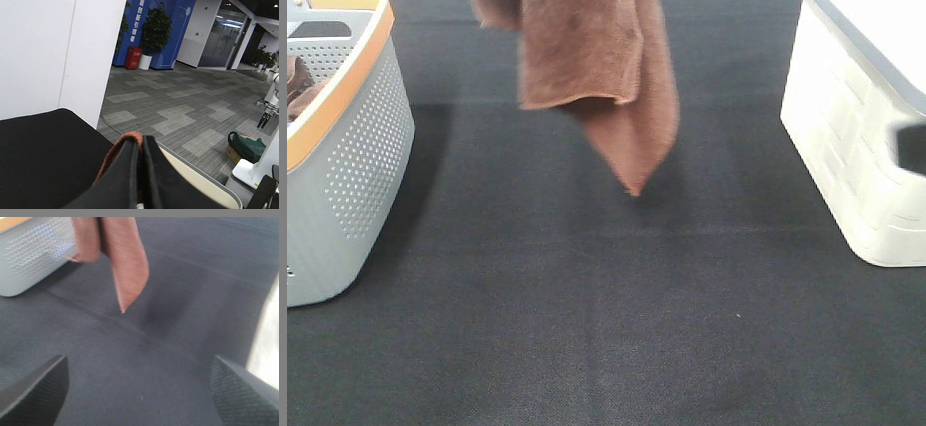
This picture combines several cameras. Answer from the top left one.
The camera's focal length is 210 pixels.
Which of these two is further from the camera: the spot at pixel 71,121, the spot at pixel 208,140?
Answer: It would be the spot at pixel 208,140.
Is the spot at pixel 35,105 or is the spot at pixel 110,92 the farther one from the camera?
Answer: The spot at pixel 110,92, I'd say.
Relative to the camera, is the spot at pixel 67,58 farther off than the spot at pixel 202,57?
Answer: No
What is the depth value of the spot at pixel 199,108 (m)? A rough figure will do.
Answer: Depth: 3.9 m.
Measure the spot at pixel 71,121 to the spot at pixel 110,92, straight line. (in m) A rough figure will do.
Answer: approx 2.4 m
